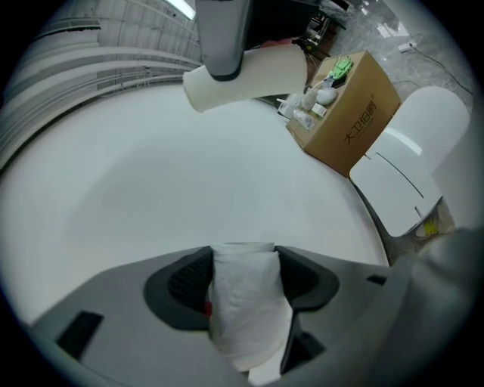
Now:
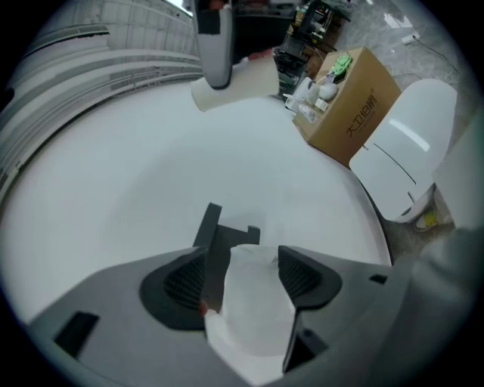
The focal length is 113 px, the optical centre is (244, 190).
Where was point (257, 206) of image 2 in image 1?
[253, 242]
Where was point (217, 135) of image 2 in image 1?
[202, 143]
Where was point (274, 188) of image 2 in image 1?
[273, 212]
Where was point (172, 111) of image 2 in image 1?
[153, 114]
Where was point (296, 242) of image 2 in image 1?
hidden
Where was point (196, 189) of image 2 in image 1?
[169, 222]
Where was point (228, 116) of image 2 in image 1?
[216, 120]
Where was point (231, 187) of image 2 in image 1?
[218, 216]
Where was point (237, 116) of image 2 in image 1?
[227, 121]
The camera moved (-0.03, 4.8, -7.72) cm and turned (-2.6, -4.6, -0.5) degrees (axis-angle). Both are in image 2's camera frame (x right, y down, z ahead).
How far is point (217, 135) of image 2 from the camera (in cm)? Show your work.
In image 1: (202, 143)
Lens distortion: small
With the camera's turn undone = (202, 143) rotated by (2.6, 4.6, 0.5) degrees = (212, 138)
Disparity in x = 212 − 217 = -5 px, too small to triangulate
Depth ≈ 42.3 cm
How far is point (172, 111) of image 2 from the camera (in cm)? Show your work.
In image 1: (153, 114)
Lens distortion: too large to triangulate
Depth ≈ 47.9 cm
